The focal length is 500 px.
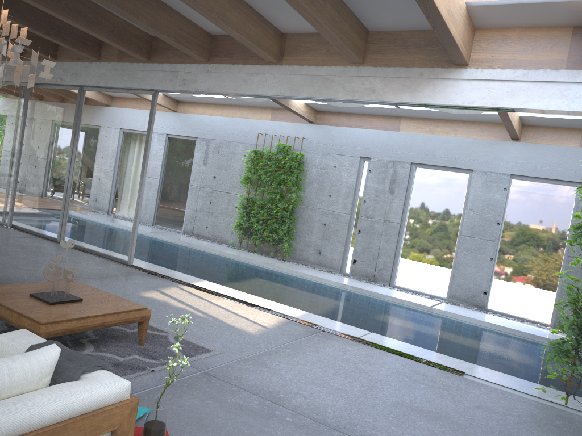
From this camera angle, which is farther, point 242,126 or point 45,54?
point 242,126

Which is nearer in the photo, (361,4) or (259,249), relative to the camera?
(361,4)

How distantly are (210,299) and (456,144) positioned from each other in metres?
5.57

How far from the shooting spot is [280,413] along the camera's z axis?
11.8ft

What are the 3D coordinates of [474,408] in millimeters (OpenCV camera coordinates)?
(1567, 1630, 4310)

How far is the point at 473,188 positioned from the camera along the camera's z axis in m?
9.21

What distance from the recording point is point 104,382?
2.44 metres

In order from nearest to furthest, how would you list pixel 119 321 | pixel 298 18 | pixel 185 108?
pixel 119 321
pixel 298 18
pixel 185 108

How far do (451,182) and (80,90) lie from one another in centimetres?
687

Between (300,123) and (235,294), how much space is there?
5.26m

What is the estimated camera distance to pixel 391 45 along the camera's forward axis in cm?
559

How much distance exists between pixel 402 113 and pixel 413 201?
5.70ft

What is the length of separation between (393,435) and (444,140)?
7.03m

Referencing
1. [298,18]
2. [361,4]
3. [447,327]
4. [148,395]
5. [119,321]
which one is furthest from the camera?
[447,327]

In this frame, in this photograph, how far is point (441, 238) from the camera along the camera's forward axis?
9.54m

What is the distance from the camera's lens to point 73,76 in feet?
28.1

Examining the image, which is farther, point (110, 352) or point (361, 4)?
point (361, 4)

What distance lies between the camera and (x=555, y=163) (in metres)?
8.53

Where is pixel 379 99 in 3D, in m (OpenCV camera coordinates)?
(1.00, -1.33, 5.67)

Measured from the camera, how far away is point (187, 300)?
6.32 m

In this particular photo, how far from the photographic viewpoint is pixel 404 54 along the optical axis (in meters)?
5.51

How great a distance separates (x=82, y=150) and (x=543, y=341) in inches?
317

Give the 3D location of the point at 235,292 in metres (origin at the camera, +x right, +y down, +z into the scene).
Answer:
(-0.80, 1.07, 7.22)
